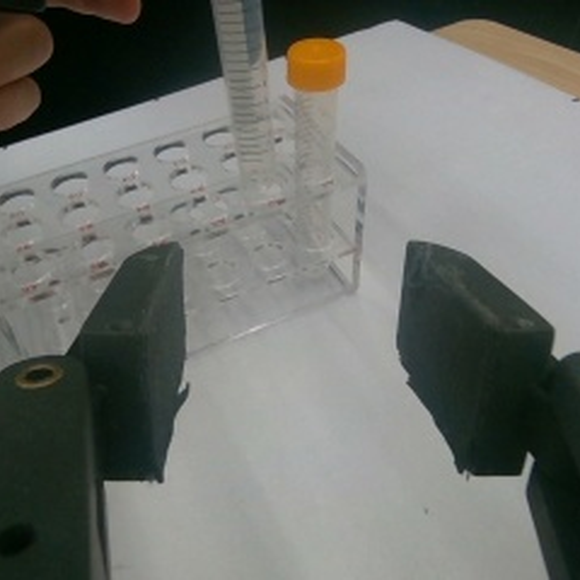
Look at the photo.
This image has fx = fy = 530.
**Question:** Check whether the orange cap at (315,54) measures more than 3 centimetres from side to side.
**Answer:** No.

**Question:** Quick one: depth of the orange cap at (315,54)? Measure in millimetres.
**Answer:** Approximately 181 millimetres.

